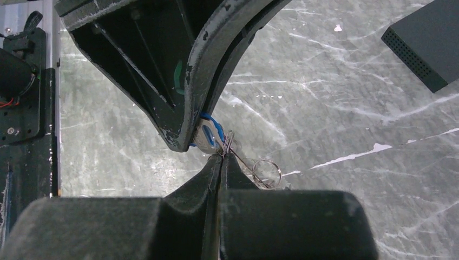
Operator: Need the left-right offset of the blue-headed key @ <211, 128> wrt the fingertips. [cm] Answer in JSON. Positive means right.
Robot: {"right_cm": -0.5}
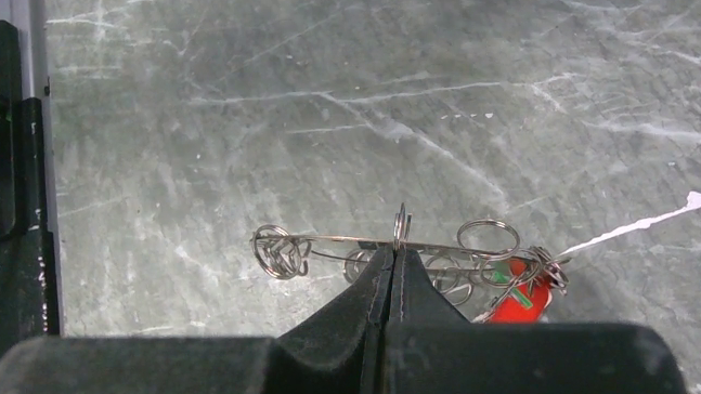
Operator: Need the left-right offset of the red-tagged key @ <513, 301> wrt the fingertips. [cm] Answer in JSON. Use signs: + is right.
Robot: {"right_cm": 6.1}
